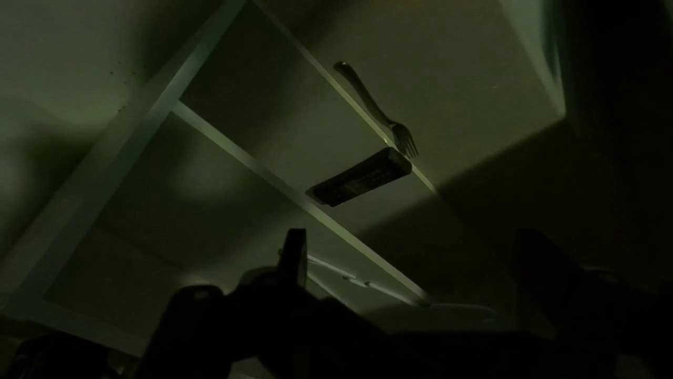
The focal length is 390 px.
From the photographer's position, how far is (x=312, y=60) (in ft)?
1.633

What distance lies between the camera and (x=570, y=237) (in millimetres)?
663

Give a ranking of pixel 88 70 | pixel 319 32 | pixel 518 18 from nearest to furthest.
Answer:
1. pixel 518 18
2. pixel 319 32
3. pixel 88 70

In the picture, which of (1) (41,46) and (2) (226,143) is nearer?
(2) (226,143)

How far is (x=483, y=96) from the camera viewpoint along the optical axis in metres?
0.485

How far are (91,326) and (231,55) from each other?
0.373m

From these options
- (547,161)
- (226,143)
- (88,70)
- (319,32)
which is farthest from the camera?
(88,70)

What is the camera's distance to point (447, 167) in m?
0.604

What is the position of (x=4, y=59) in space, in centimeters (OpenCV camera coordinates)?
(-48.6, -19.3, 56.2)

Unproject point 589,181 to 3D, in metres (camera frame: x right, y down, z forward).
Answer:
(0.363, -0.015, 0.559)

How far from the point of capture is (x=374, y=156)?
603 mm

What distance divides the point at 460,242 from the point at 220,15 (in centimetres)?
58.1

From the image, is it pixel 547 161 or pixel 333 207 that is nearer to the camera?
pixel 547 161

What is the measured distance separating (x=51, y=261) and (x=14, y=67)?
1.609 feet

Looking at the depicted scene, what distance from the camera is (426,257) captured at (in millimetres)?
834

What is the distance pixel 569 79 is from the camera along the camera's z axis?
0.532m

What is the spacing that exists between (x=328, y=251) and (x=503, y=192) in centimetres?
31.4

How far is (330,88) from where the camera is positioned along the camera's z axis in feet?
1.709

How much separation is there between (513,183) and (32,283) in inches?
23.08

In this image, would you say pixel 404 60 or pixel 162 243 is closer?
pixel 404 60

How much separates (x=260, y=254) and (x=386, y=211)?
273 mm

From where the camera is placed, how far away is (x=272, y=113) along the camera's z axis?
0.582m

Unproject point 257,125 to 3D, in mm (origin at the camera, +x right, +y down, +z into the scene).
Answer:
(-129, -105, 610)
